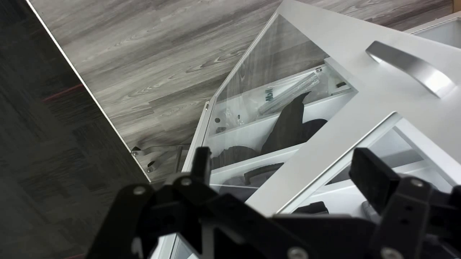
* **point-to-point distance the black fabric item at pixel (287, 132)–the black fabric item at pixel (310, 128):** 0.089m.
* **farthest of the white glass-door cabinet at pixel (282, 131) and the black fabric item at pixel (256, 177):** The white glass-door cabinet.
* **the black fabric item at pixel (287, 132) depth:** 0.988m.
